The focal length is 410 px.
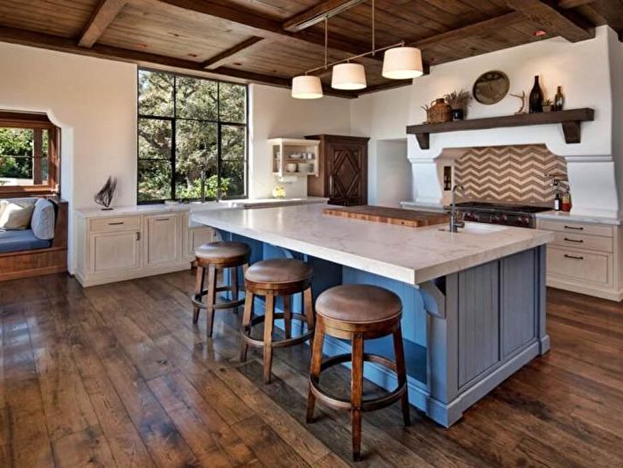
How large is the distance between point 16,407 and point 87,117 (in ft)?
12.3

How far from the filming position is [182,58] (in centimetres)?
538

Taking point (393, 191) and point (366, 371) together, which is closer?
point (366, 371)

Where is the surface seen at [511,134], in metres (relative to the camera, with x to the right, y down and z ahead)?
(2.29, -1.14, 4.80)

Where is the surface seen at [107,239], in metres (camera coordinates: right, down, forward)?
(-2.35, 0.06, 4.67)

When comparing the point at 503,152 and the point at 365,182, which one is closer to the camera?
the point at 503,152

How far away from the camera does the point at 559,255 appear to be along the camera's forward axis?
4543mm

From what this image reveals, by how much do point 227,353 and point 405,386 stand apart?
4.39 feet

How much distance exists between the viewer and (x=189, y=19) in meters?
4.00

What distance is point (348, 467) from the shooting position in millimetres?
1781

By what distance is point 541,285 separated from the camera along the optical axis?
2.83 m

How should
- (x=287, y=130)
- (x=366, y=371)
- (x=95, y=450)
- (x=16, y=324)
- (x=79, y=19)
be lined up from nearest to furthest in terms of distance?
(x=95, y=450) → (x=366, y=371) → (x=16, y=324) → (x=79, y=19) → (x=287, y=130)

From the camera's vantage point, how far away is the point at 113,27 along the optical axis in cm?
423

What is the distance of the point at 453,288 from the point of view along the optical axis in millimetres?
2111

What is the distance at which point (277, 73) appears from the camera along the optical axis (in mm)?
6187

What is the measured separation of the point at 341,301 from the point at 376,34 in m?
3.60

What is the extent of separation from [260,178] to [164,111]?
5.57 ft

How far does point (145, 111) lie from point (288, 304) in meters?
3.85

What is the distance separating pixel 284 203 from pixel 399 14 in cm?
295

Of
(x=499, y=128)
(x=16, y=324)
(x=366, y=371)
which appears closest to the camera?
(x=366, y=371)

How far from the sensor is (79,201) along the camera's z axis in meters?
4.92

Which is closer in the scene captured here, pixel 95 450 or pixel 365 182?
pixel 95 450

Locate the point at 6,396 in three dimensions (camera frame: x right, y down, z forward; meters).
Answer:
(-1.73, 0.92, 2.29)
